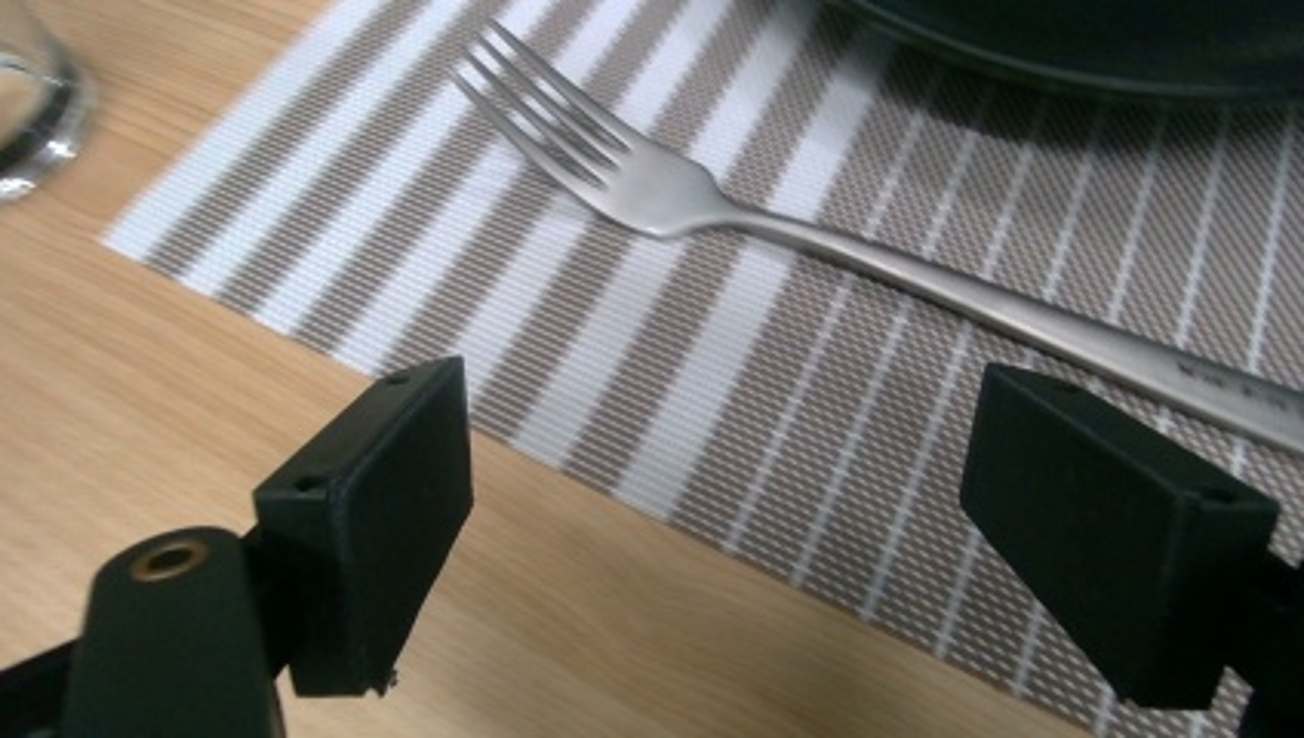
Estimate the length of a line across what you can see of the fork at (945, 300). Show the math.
Real size: about 19.1 cm
Edges: (452, 75), (1240, 436)
Apparent size = sqrt((1240 - 452)^2 + (436 - 75)^2) = 867 px
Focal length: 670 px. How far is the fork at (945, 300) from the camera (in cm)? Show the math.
Distance from the camera = focal length * real size / apparent size = 670 * 19.1 / 867 = 14.8 cm
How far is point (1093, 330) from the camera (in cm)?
12.9
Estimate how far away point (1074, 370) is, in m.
0.131
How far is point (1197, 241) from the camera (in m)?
0.141
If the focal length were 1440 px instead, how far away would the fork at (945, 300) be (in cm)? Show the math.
Distance from the camera = focal length * real size / apparent size = 1440 * 19.1 / 867 = 31.7 cm
